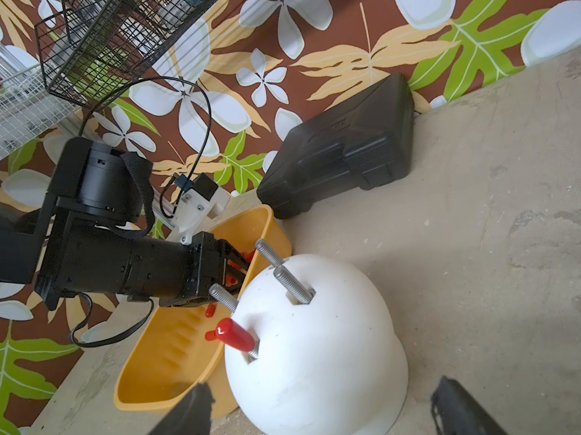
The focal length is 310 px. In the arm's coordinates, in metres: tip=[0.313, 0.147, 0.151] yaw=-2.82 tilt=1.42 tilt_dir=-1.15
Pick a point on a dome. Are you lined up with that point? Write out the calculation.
Dome: at (313, 379)
Where the gripper would land if lowered vertically: below the image
Error right in the image ≈ -0.036 m
Error up in the image ≈ 0.040 m
Image right, in the arm's axes = (cos(yaw), sin(yaw)) = (cos(-2.82), sin(-2.82)) = (-0.949, -0.316)
Image up, in the arm's axes = (-sin(yaw), cos(yaw)) = (0.316, -0.949)
Move = error right × image right + error up × image up = -0.036 × (-0.949, -0.316) + 0.040 × (0.316, -0.949) = (0.047, -0.027) m
Goal = tip + move = (0.313, 0.147) + (0.047, -0.027) = (0.360, 0.120) m
Distance to move = √(0.047² + (-0.027)²) = 0.054 m
Lined up (within 0.02 m)? 0.054 ≥ 0.02, so no
